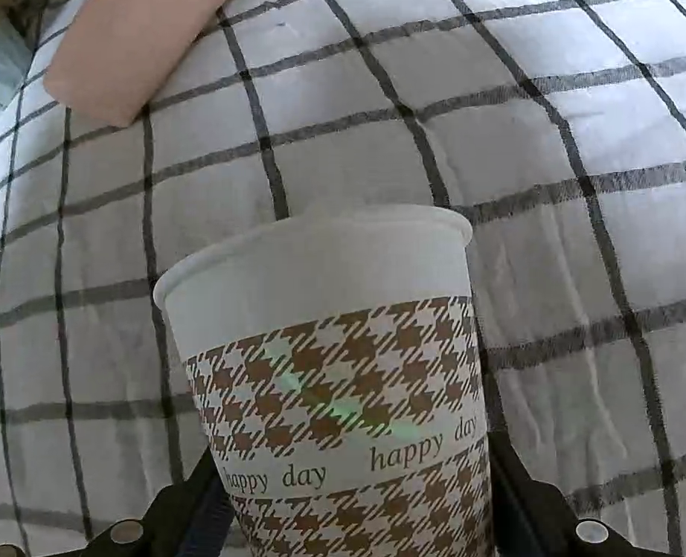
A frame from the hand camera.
(1) Which one is less deep in the scene, the spot at 370,8 or the spot at 510,296?
[A] the spot at 510,296
[B] the spot at 370,8
Solution: [A]
(2) How far back from the lens is the spot at 65,237?
[A] 12 centimetres
[B] 21 centimetres
Solution: [B]
(3) Is the spot at 352,494 nearer than 5 centimetres to the camera or not?
[A] No
[B] Yes
Solution: [A]
(4) How far off is the spot at 388,339 from whoever took this picture?
[A] 14 centimetres
[B] 26 centimetres
[C] 7 centimetres
[D] 4 centimetres
Solution: [C]
(5) Depth estimate for the spot at 235,233, please.
[A] 12 centimetres
[B] 18 centimetres
[C] 42 centimetres
[D] 28 centimetres
Solution: [B]
(6) The spot at 388,339 and the spot at 370,8: distance?
[A] 20 centimetres
[B] 12 centimetres
[C] 34 centimetres
Solution: [A]
(7) Would you say the spot at 400,37 lies more than 50 centimetres from where the camera is?
[A] No
[B] Yes
Solution: [A]
